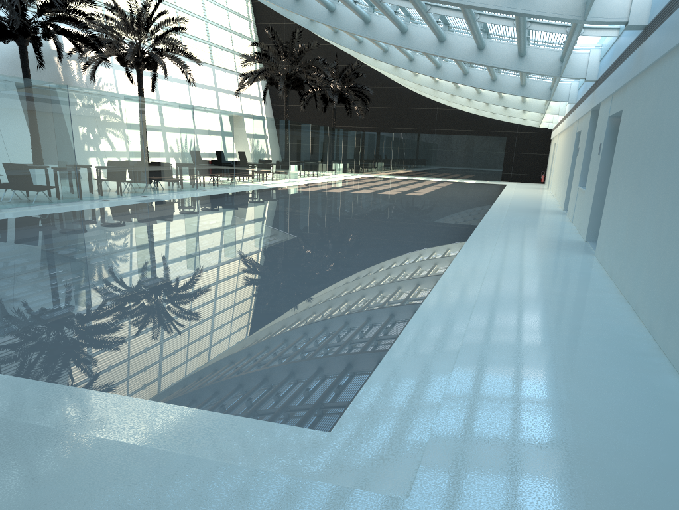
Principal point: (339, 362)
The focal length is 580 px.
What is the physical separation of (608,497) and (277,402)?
77.3 inches

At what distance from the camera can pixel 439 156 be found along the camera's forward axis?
36.8 m

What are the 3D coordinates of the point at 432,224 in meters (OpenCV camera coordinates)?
(2.17, -3.22, 13.44)

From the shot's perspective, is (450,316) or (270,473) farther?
(450,316)

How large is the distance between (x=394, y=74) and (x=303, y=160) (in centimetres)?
588

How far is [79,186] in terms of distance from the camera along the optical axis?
47.2 feet

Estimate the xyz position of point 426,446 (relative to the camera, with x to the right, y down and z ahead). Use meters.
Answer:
(0.47, 0.45, 3.12)

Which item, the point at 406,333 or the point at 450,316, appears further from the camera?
the point at 450,316

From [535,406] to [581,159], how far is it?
42.7 feet

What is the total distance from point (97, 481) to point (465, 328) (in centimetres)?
362

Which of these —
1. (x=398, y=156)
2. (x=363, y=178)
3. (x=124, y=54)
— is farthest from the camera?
(x=398, y=156)

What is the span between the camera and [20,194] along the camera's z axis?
41.7 ft

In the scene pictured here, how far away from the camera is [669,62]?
621 cm

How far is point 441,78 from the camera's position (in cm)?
1960

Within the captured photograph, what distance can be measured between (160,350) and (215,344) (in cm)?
44

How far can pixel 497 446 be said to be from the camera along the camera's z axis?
10.4ft

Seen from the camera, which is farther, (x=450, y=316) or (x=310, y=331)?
(x=450, y=316)

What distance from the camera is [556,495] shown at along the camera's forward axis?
107 inches

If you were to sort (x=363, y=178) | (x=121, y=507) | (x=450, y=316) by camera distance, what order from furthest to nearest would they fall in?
(x=363, y=178) > (x=450, y=316) > (x=121, y=507)

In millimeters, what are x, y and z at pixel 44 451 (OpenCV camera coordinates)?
(-1484, 447, 2903)

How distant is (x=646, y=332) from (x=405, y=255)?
4375 mm

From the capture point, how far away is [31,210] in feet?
40.8

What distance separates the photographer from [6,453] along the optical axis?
2876 mm
